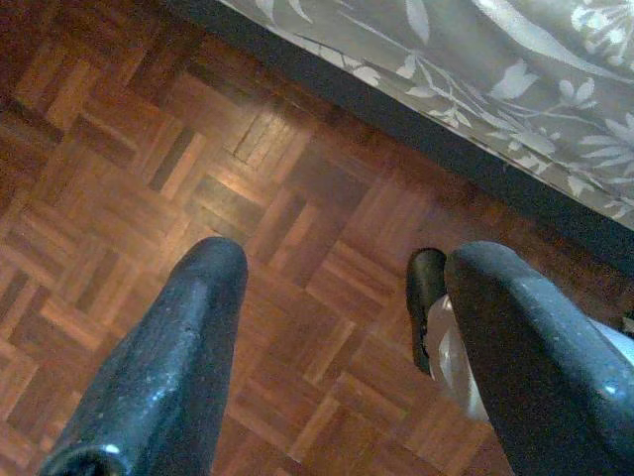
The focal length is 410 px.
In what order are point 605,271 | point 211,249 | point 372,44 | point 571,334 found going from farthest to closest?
point 605,271, point 372,44, point 211,249, point 571,334

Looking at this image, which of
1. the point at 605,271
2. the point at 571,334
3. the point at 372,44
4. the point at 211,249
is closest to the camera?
the point at 571,334

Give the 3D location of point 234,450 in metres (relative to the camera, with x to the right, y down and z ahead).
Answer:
(-0.140, 0.365, 0.686)

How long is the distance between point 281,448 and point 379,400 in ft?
0.62

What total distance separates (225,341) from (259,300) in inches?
23.91

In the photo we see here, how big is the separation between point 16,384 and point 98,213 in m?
0.34

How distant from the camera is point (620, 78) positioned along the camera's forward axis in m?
0.27

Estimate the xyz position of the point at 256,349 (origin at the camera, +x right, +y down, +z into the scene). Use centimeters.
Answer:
(-10.1, 18.7, 67.7)

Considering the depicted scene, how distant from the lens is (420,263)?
0.63 metres

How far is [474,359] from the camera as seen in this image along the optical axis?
89mm

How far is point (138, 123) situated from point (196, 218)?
0.637 ft

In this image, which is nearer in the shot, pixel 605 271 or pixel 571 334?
pixel 571 334

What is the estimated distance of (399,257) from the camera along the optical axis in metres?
0.66

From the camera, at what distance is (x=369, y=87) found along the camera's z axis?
1.622 feet

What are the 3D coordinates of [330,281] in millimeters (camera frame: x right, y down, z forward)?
(25, 69, 666)

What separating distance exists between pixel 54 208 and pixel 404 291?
0.62 m

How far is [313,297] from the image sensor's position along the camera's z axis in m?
0.67

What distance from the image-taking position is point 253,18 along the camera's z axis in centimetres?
51.7

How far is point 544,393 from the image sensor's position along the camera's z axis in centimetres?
6.5

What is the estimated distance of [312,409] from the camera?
26.55 inches

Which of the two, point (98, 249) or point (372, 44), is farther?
point (98, 249)

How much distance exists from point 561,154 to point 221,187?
0.49 m
